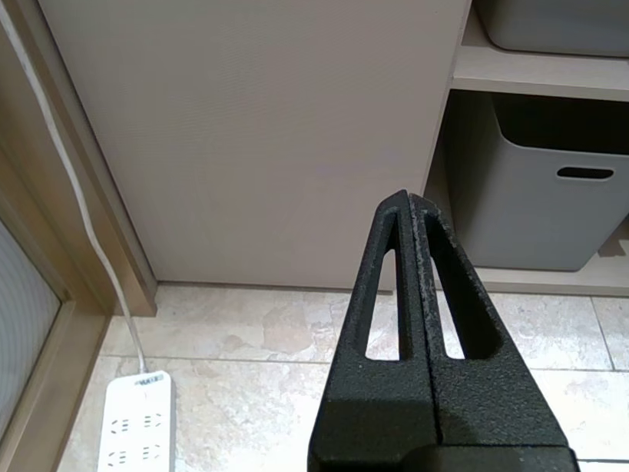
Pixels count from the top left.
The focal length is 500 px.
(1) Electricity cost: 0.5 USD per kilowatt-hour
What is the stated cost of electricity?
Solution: The stated cost of electricity is 0.5 USD per kilowatt-hour.
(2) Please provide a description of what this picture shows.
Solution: A black gripper extends over a light tiled floor, with a white power strip and its cable on the left, a pale panel behind, and grey bins on shelves at the right.
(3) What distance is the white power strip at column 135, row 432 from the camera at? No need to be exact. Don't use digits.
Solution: seventy-five centimetres
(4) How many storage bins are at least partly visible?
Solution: Two storage bins are at least partly visible.
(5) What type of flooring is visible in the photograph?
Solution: Light-coloured tiles
